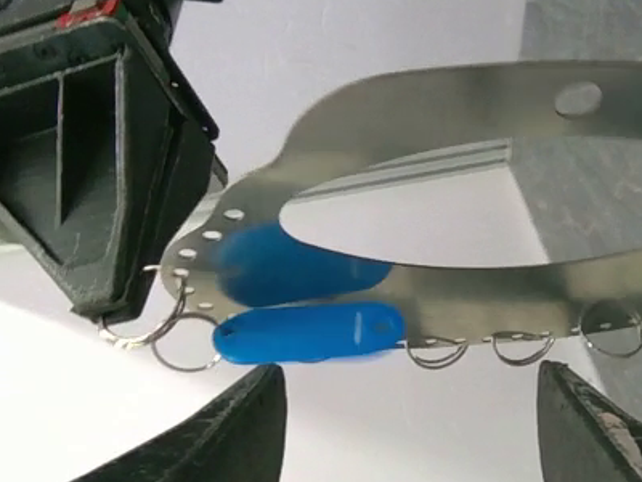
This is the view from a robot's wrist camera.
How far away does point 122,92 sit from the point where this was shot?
0.208 m
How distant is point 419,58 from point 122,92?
0.771 m
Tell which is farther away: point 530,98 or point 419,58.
point 419,58
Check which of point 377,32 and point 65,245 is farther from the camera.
point 377,32
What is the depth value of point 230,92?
0.942 m
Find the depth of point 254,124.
0.986 m
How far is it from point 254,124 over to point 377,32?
0.213 m
